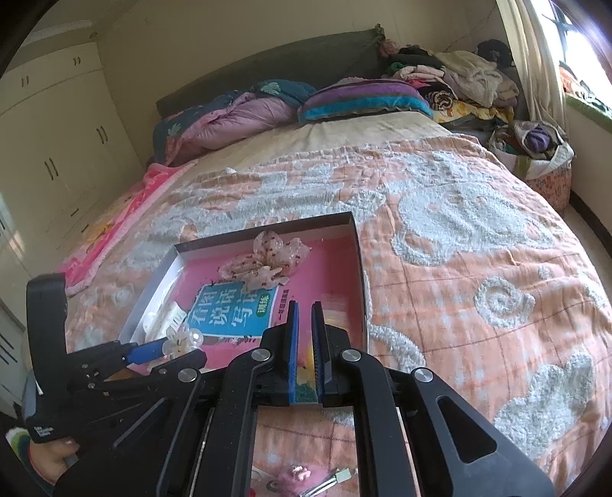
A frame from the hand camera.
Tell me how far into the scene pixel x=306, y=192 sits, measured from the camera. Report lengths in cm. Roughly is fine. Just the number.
44
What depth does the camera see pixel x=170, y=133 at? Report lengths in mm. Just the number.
1058
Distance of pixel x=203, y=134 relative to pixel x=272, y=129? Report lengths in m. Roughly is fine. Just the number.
0.38
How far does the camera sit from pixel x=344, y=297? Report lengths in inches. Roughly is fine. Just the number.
9
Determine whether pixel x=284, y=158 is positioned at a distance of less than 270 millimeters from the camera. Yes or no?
no
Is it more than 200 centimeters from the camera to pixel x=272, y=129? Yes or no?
no
